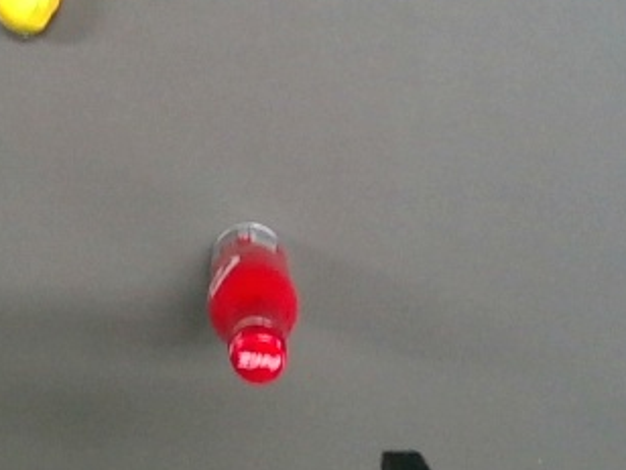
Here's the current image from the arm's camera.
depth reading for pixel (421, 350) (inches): 23.1
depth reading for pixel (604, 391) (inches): 24.2
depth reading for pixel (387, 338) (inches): 22.9
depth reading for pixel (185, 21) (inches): 20.3
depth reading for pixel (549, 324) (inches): 23.5
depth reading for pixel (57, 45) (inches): 19.9
